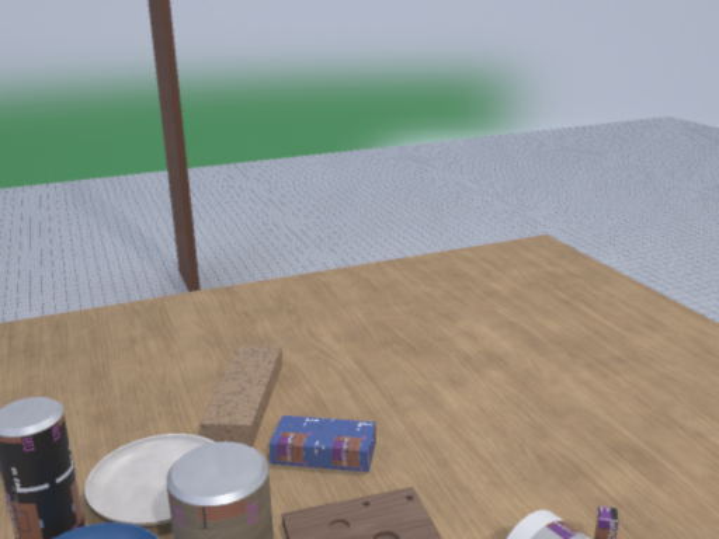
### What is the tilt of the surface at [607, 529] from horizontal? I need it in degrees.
90

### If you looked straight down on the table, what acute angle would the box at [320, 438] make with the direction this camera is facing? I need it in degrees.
80

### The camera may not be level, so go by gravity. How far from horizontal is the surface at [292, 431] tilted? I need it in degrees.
0

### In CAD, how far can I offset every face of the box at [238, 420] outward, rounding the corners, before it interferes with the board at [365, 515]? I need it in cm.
12

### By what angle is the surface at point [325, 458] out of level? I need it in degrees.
90

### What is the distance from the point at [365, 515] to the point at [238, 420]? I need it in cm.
18

